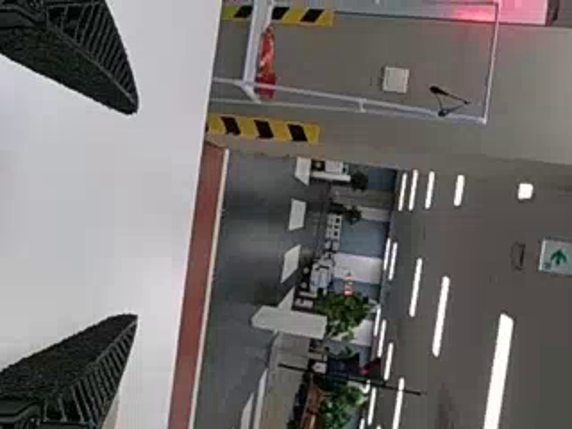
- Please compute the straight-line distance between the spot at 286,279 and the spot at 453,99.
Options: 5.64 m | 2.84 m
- 5.64 m
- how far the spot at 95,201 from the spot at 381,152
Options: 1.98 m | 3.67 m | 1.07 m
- 1.98 m
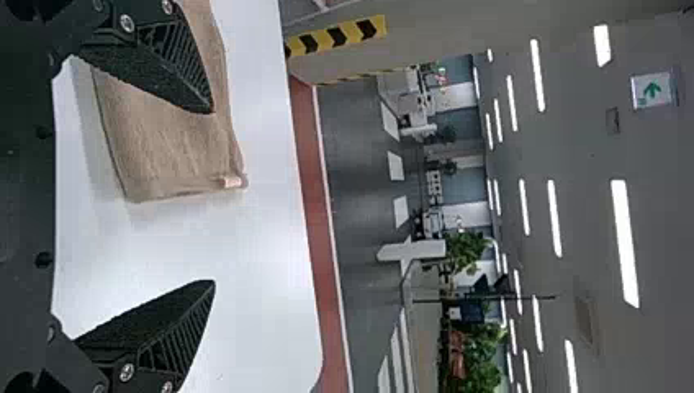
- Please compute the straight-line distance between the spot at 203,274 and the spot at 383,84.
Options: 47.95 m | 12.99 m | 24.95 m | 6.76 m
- 6.76 m
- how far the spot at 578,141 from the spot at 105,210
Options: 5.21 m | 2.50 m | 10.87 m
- 5.21 m
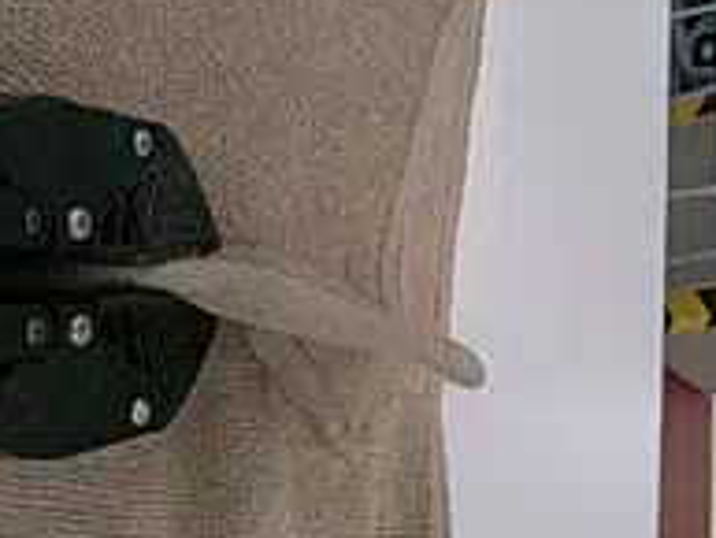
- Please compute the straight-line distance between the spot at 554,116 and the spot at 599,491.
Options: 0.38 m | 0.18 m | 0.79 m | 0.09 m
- 0.18 m
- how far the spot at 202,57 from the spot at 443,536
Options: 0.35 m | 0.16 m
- 0.16 m
